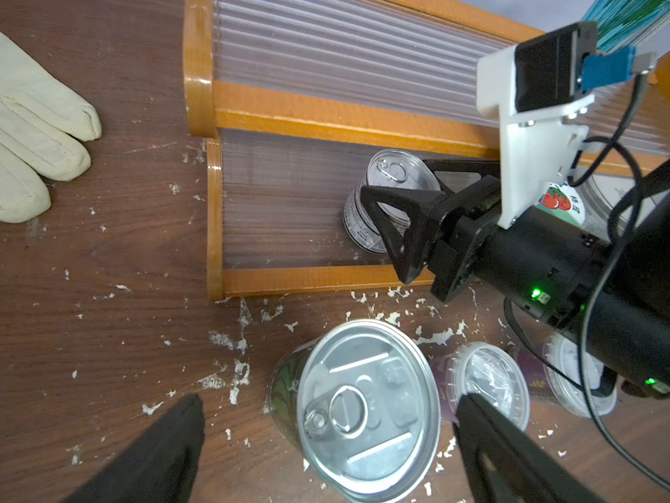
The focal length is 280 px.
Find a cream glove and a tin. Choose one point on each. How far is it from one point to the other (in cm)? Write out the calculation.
Cream glove: at (1, 116), depth ≈ 22.9 cm
Tin: at (353, 393), depth ≈ 13.6 cm
Gap in the image plane ≈ 32.4 cm
Depth gap = 22.9 - 13.6 = 9.3 cm
Distance = √(gap in the image plane² + depth gap²) = √(32.4² + 9.3²) = 33.7 cm
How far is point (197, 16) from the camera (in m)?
0.12
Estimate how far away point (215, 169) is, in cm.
22.5
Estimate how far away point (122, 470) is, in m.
0.06
